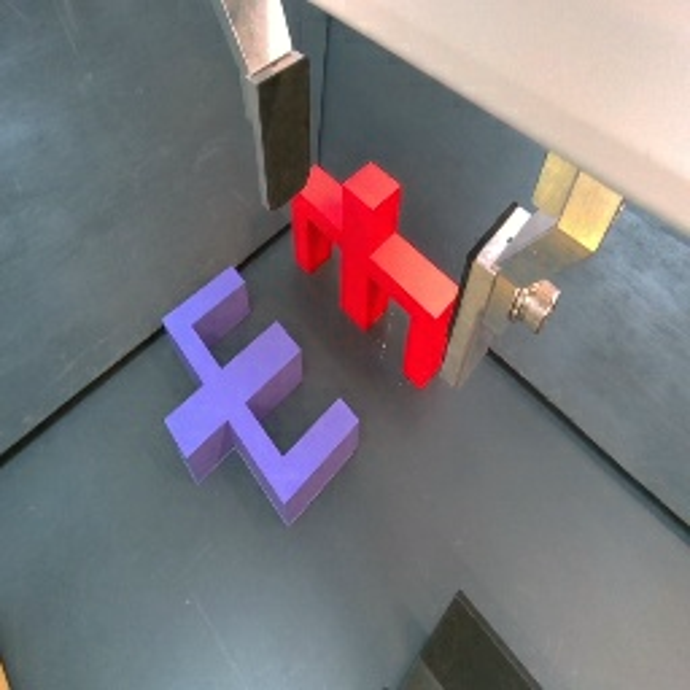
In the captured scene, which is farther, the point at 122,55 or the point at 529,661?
the point at 122,55

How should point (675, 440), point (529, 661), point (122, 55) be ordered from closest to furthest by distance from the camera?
point (529, 661)
point (675, 440)
point (122, 55)

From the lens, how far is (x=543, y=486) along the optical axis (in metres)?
0.303

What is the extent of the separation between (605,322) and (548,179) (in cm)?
25.9

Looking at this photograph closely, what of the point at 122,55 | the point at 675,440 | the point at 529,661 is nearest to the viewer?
the point at 529,661

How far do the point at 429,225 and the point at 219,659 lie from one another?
0.993 feet

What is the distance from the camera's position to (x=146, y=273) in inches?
13.74

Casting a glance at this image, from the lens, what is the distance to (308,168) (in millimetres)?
178

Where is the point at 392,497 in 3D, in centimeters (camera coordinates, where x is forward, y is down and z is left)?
(29.9, 7.9, -3.9)

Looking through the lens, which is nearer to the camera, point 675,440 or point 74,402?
point 675,440

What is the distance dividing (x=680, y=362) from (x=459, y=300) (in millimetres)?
259

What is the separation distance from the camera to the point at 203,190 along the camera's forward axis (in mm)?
372

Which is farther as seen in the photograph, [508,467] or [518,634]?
[508,467]

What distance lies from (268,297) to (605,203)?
0.321m

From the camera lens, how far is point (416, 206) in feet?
1.284

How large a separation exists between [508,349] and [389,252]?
118mm

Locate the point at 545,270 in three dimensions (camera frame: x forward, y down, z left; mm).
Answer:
(99, -14, -49)

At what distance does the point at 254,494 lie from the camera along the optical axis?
0.983 ft

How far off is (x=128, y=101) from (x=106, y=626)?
0.952 ft

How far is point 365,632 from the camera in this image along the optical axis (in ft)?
0.851

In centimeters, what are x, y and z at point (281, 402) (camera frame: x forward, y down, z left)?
(33.4, 3.3, 4.4)

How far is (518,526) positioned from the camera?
11.40 inches

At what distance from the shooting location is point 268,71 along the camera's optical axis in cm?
14.7
